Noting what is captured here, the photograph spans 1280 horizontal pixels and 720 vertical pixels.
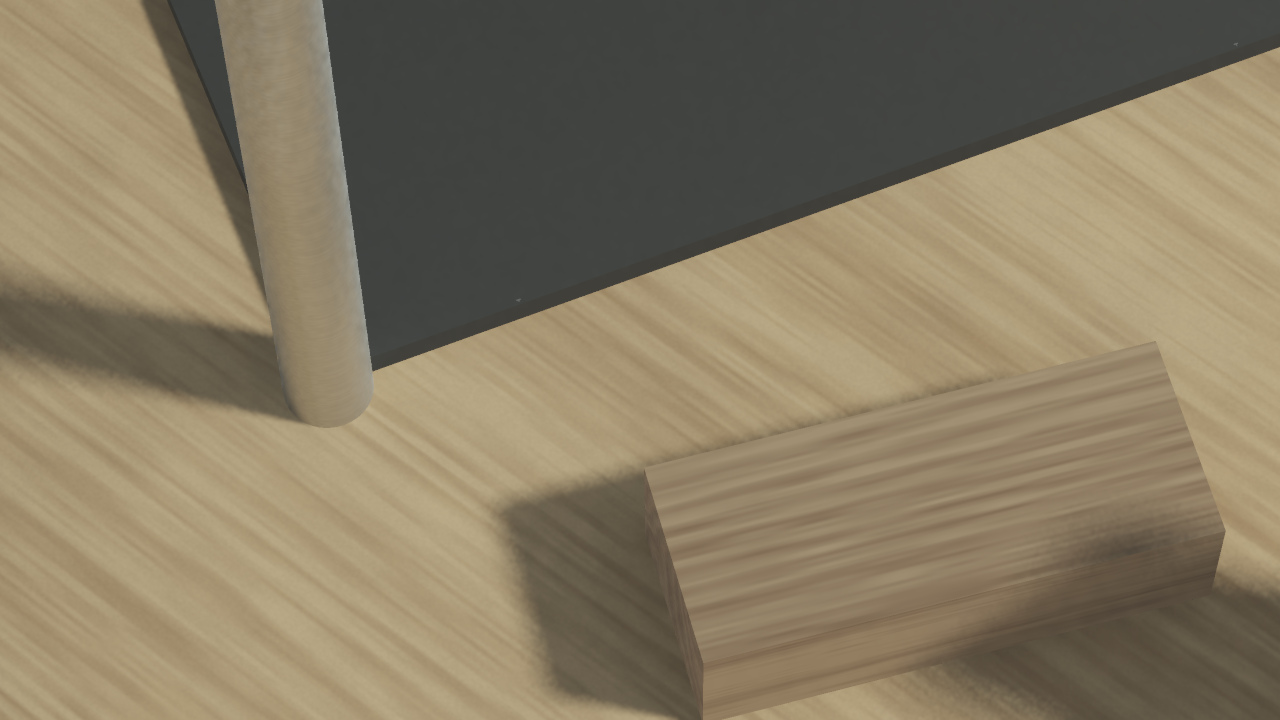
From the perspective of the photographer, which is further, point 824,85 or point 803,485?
point 824,85

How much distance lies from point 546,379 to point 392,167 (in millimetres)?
52

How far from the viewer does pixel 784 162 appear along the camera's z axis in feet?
2.81

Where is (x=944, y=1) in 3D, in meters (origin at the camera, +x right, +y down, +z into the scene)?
(0.059, -0.069, 0.873)

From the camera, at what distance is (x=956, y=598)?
2.594ft

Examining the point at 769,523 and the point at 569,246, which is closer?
the point at 769,523

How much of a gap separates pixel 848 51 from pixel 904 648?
0.13 meters

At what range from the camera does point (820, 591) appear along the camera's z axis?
792mm

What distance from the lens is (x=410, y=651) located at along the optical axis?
81.7cm

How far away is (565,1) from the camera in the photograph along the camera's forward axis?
874 mm

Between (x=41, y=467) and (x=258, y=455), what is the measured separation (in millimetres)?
40

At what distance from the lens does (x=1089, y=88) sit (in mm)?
864

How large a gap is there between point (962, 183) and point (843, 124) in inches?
1.00

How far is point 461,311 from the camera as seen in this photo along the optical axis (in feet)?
2.77

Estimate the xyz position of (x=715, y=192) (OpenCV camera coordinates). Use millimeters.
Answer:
(14, -32, 854)

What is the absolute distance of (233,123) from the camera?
862 mm

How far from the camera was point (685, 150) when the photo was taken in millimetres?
858

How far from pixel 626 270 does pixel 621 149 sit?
0.084 ft

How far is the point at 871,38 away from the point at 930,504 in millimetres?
113

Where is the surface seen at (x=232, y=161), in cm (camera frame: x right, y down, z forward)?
(-7.8, -3.8, 86.5)
